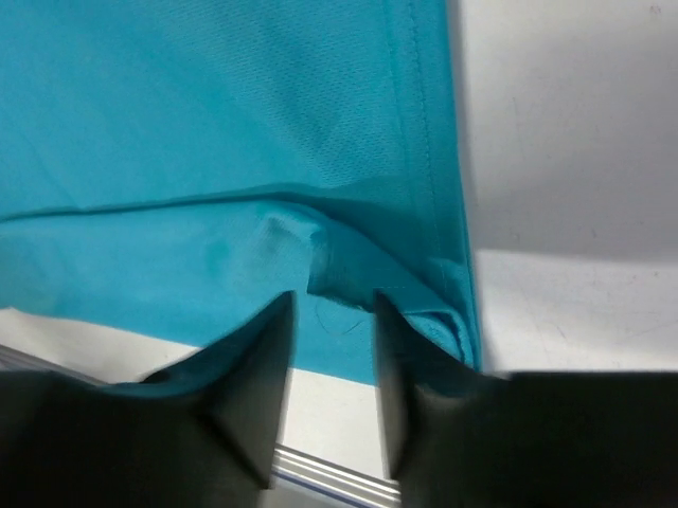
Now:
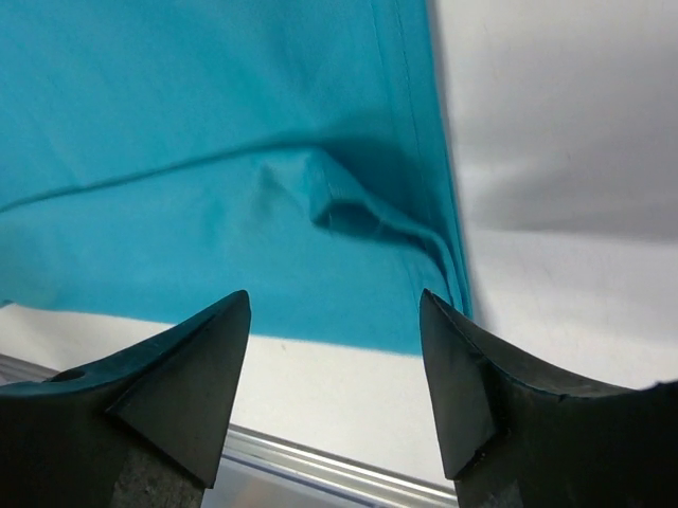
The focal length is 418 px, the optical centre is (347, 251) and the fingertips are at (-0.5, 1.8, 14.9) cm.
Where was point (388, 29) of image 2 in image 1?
[410, 97]
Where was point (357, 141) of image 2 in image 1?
[370, 201]
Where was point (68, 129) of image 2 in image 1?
[65, 155]
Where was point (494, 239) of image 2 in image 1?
[508, 294]
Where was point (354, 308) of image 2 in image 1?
[362, 348]
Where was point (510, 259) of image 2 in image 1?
[523, 317]
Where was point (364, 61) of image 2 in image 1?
[382, 126]
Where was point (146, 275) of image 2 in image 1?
[149, 296]
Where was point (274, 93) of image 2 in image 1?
[284, 147]
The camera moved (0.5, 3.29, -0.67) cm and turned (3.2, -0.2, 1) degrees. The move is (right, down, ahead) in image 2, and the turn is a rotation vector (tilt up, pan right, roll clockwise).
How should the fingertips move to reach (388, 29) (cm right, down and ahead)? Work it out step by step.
Match in image 1: (410, 97)
Lens distortion: small
With the camera's turn undone = (410, 97) rotated by (-3.2, 0.2, -1) degrees = (408, 122)
Parallax in y = 122 - 29 = 93 px
Pixels from centre = 122 - 251 = -129 px
Depth = (focal length * move down - pixels from centre * move ahead) / parallax = (418 * 3.29 - (-129) * (-0.67)) / 93 = (1375.22 - 86.43) / 93 = 1288.79 / 93 = 13.9 cm
Right of the camera = (x - centre x) * depth / focal length = (388 - 347) * 13.9 / 418 = 1.4 cm
Down from the camera = (y - centre y) * depth / focal length = (29 - 251) * 13.9 / 418 = -7.4 cm
From the fingertips = (right, down, depth) - fingertips = (1.4, -7.4, 13.9) - (-0.5, 1.8, 14.9) = (1.9, -9.2, -1.0) cm
If I closed now, would that point be between the fingertips? no
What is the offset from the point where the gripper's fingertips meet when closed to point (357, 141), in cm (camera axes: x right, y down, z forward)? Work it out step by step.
Match in image 1: (370, 201)
Lens distortion: small
With the camera's turn undone = (370, 201) rotated by (-3.2, 0.2, -1) degrees = (371, 224)
Parallax in y = 224 - 141 = 83 px
Pixels from centre = 224 - 251 = -27 px
Depth = (focal length * move down - pixels from centre * move ahead) / parallax = (418 * 3.29 - (-27) * (-0.67)) / 83 = (1375.22 - 18.09) / 83 = 1357.13 / 83 = 16.4 cm
Right of the camera = (x - centre x) * depth / focal length = (357 - 347) * 16.4 / 418 = 0.4 cm
Down from the camera = (y - centre y) * depth / focal length = (141 - 251) * 16.4 / 418 = -4.3 cm
From the fingertips = (right, down, depth) - fingertips = (0.4, -4.3, 16.4) - (-0.5, 1.8, 14.9) = (0.9, -6.1, 1.5) cm
If I closed now, would that point be between the fingertips? no
